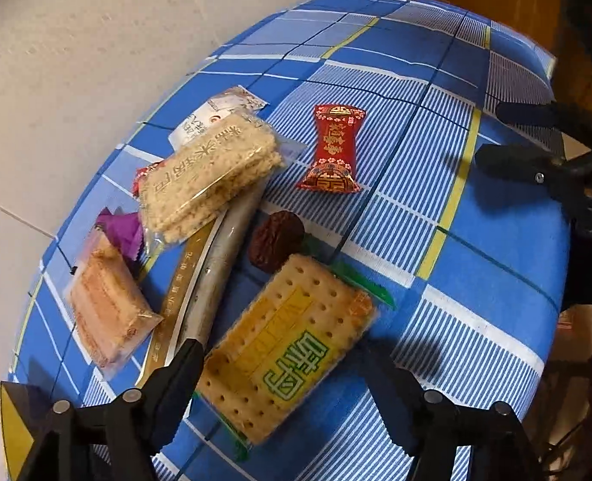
Query: Any idea how far the red candy wrapper @ (334, 148) is from the purple wrapper @ (122, 229)? A rough figure will do.
Result: Roughly 6 inches in a straight line.
Query: Please report the distance between the lens and the red candy wrapper @ (334, 148). A rough figure will do.
Result: 6 inches, roughly.
Query: Where along the depth axis is the rice cracker pack @ (209, 173), counting from the camera? A rough figure will do.
Result: It's 6 inches away.
Query: How much distance separates the camera from the long gold-and-white stick pack @ (214, 272)? A rough figure will do.
Result: It's roughly 6 inches from the lens.
Query: So how far away from us is the yellow cracker pack @ (286, 350) in this picture? A rough figure will do.
Result: About 4 inches from the camera.
Query: Between the pink wafer pack @ (107, 307) and the white sachet @ (214, 112), which is at greater depth?
Result: It would be the white sachet.
Query: Estimate the distance from the camera to the dark red date @ (276, 239). A rough figure will do.
Result: Looks like 5 inches.
